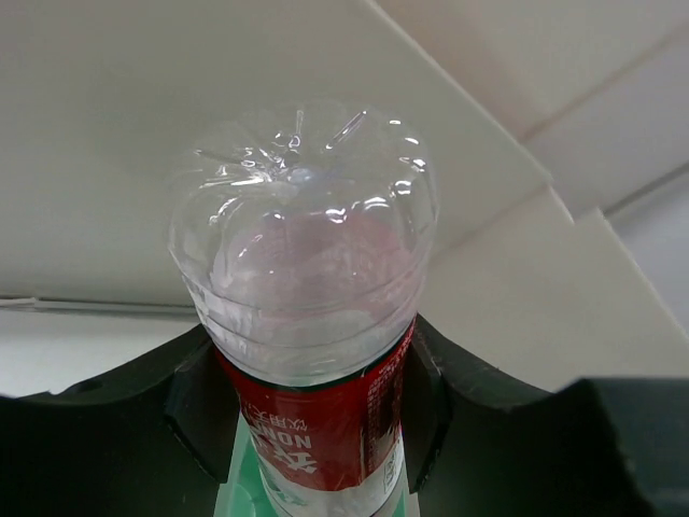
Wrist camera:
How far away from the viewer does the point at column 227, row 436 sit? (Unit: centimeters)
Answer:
11.9 centimeters
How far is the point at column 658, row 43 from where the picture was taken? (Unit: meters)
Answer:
0.567 meters
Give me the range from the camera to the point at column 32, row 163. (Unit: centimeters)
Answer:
36.8 centimeters
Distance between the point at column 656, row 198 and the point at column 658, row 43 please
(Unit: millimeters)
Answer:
381 millimeters
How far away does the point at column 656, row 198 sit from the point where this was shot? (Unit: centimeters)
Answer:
83.9 centimeters
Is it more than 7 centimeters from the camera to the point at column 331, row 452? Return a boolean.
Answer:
true
